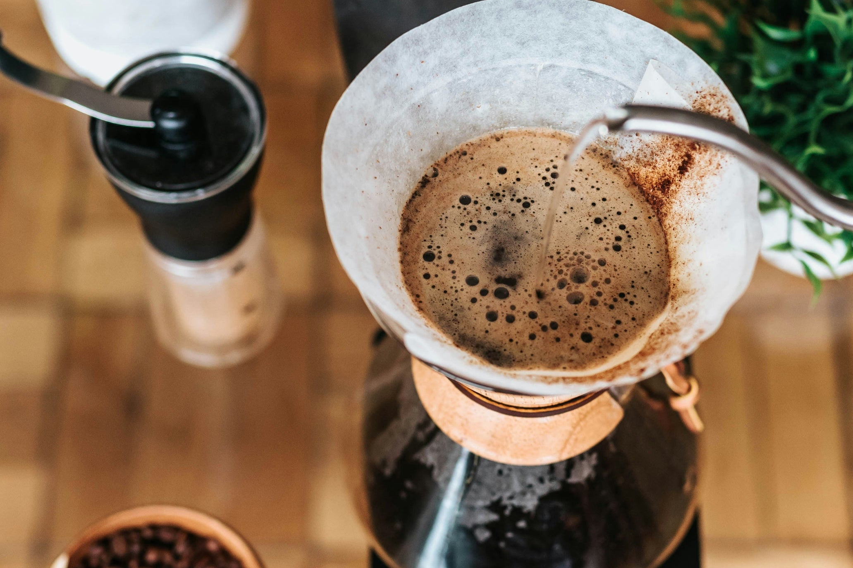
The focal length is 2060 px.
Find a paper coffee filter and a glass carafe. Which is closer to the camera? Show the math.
Paper coffee filter: at (537, 93), depth ≈ 72.2 cm
Glass carafe: at (518, 505), depth ≈ 80.9 cm
Depths: 72.2 < 80.9
Answer: paper coffee filter
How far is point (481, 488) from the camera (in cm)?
80.7
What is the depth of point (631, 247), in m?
0.73
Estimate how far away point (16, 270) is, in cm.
98.2
